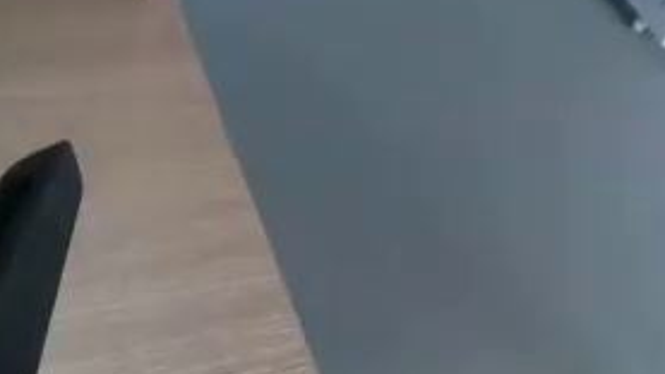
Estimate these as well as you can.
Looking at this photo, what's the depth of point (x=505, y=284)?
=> I'd estimate 1.44 m.
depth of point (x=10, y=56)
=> Maybe 0.45 m.
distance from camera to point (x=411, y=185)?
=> 1.49 m from the camera.
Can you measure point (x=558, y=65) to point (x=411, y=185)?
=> Straight line: 0.57 m.
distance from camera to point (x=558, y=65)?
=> Close to 1.82 m.
